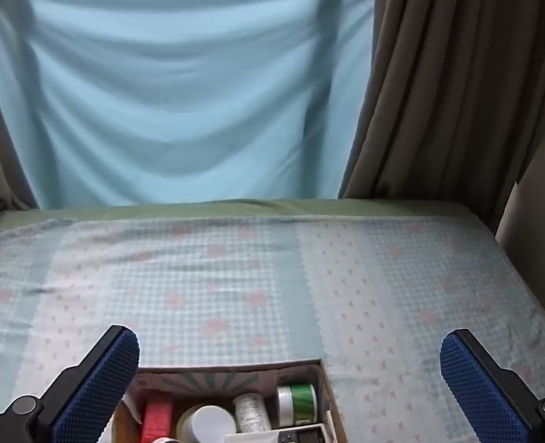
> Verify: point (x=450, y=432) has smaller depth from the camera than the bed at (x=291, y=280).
yes
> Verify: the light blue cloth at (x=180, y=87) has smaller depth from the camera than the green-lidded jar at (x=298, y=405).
no
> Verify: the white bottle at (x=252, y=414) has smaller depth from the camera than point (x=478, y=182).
yes
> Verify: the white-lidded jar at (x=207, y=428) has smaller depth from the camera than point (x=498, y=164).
yes
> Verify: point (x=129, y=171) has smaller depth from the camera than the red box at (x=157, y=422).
no
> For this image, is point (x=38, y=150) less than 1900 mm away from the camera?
yes
